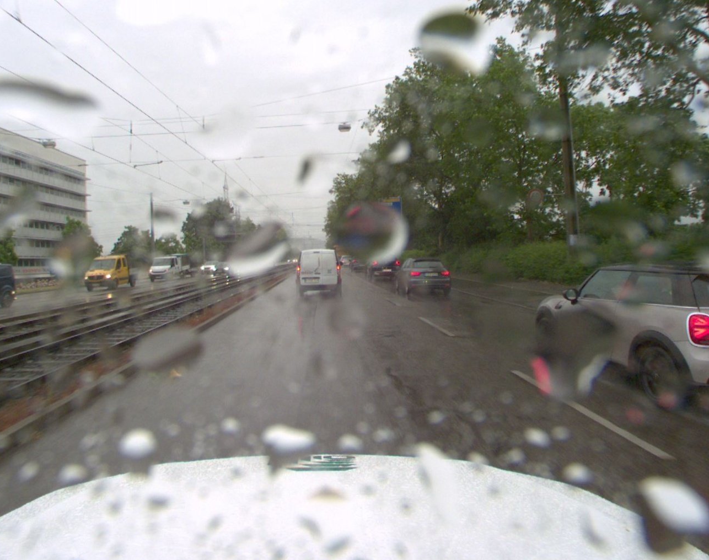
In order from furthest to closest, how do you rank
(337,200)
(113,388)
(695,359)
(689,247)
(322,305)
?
(337,200)
(322,305)
(689,247)
(113,388)
(695,359)

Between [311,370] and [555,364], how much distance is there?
3.33m

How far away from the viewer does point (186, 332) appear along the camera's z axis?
414 inches

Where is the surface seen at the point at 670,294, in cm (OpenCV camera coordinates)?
(282, 11, 517)

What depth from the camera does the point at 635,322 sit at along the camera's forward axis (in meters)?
5.96

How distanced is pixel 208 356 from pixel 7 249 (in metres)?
44.6

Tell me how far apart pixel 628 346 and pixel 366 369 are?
3083mm

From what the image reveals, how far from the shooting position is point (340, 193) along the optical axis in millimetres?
72193

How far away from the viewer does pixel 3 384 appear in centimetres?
777

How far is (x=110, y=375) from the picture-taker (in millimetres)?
6460

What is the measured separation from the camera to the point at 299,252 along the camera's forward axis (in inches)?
769

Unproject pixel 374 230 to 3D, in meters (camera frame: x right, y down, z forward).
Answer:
(2.01, -5.94, 63.68)

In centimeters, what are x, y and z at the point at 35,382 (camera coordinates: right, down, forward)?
(-482, 151, 768)

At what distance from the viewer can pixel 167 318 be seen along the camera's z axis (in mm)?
15807

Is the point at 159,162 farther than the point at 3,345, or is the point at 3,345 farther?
the point at 159,162

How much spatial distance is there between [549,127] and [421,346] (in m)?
21.7

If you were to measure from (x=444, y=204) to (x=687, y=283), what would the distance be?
48394mm

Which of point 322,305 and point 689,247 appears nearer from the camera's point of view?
point 689,247

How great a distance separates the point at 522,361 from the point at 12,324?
576 inches

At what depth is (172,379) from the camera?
6834 mm

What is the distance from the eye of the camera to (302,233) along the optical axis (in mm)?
19478

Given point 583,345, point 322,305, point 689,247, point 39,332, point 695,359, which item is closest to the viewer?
point 695,359
